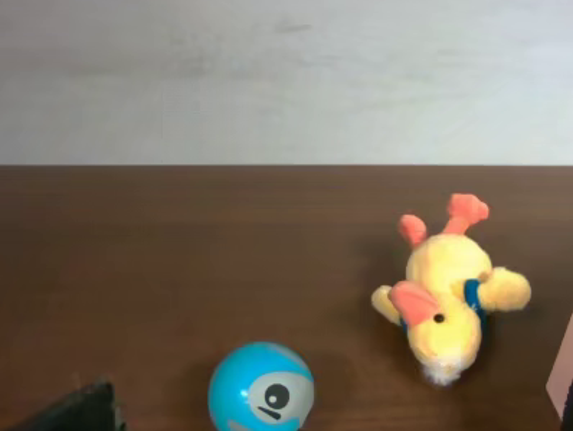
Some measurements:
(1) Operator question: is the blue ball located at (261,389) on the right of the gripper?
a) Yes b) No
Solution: b)
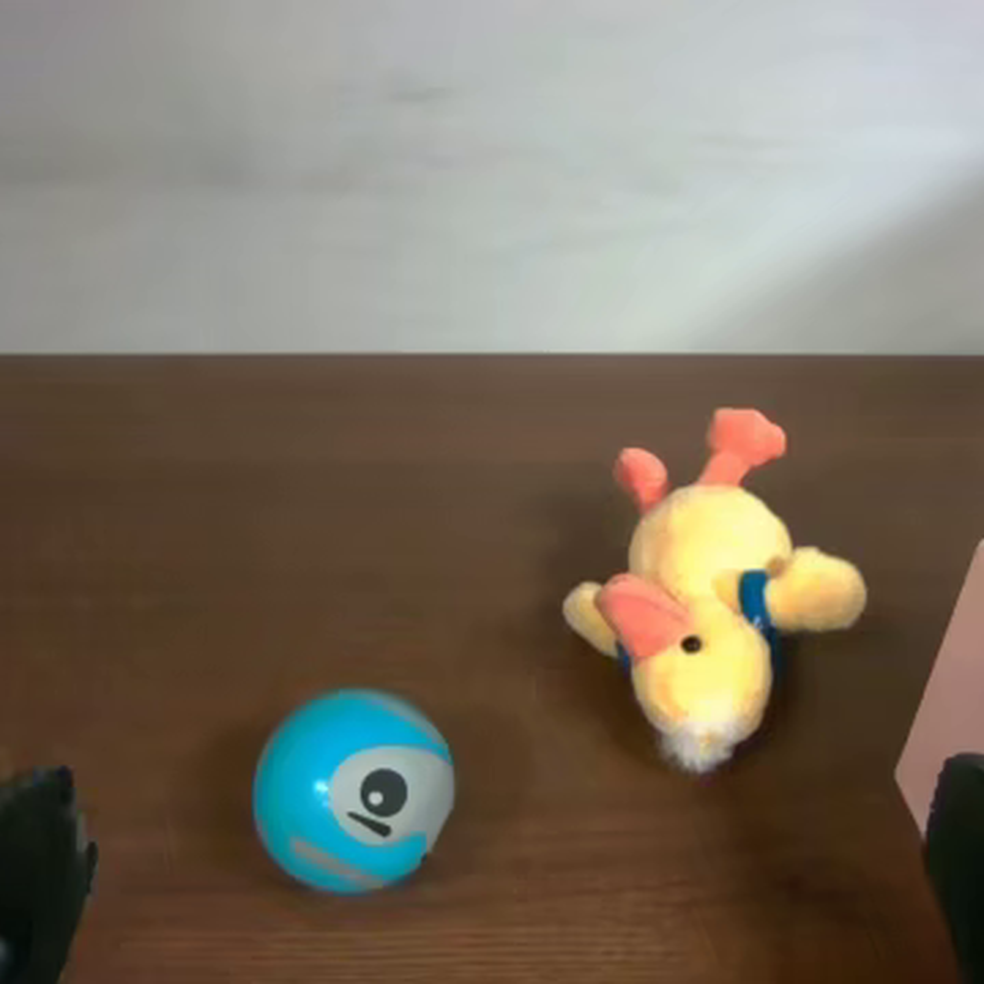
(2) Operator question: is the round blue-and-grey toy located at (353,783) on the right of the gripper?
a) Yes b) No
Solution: b)
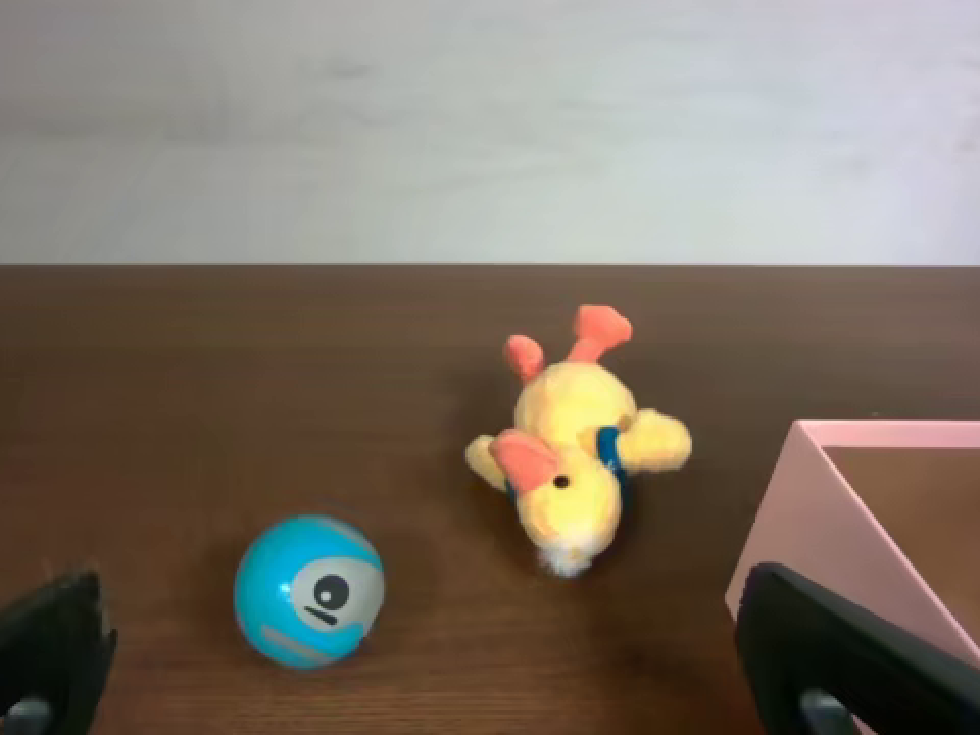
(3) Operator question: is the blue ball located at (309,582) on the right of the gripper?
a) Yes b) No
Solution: b)
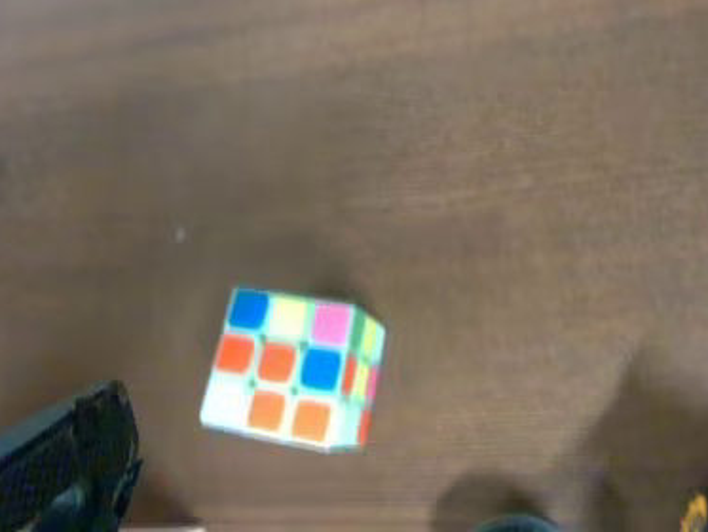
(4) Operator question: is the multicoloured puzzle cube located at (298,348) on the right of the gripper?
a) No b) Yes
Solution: a)
